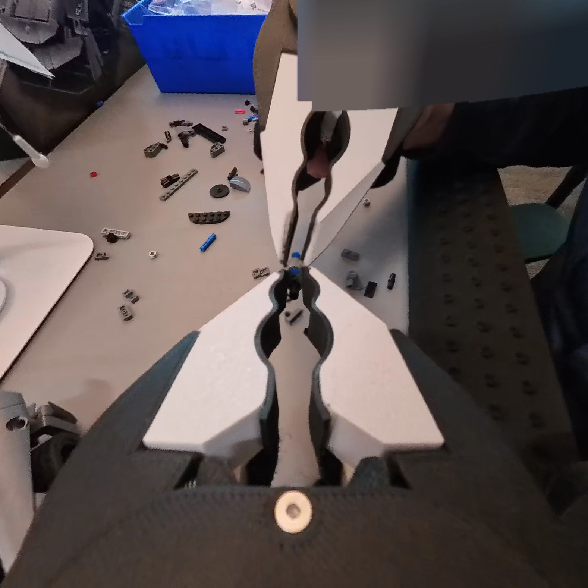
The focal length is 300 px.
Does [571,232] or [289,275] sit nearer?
[289,275]

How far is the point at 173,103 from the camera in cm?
51.1

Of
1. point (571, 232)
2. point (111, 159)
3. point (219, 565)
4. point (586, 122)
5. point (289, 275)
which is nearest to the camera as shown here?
point (219, 565)

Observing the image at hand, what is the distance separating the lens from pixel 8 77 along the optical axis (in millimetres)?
390

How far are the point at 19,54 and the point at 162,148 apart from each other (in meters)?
0.171

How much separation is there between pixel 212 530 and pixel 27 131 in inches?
22.65

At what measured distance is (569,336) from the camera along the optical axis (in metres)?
0.216

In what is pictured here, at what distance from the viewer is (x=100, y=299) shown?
0.288 m

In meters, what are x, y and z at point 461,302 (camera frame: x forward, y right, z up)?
(0.243, 0.135, -0.008)

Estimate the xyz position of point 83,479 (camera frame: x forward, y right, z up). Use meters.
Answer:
(0.056, -0.040, -0.035)

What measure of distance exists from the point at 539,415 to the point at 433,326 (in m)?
0.084

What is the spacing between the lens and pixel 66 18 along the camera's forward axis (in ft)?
1.472

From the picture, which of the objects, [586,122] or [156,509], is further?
[586,122]

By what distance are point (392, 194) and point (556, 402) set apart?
25.3 cm

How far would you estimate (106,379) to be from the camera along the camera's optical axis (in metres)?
0.242

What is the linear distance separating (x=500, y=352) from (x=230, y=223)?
0.921 feet

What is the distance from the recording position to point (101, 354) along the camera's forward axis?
0.838ft

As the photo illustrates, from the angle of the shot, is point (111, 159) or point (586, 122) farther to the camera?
point (111, 159)

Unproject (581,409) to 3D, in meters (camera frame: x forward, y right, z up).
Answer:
(0.199, 0.193, -0.078)

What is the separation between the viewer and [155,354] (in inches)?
9.96

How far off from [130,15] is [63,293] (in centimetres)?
44.2

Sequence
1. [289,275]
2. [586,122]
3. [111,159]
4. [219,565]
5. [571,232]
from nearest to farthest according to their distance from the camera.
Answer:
[219,565] → [289,275] → [571,232] → [586,122] → [111,159]

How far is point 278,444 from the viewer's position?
0.207 meters
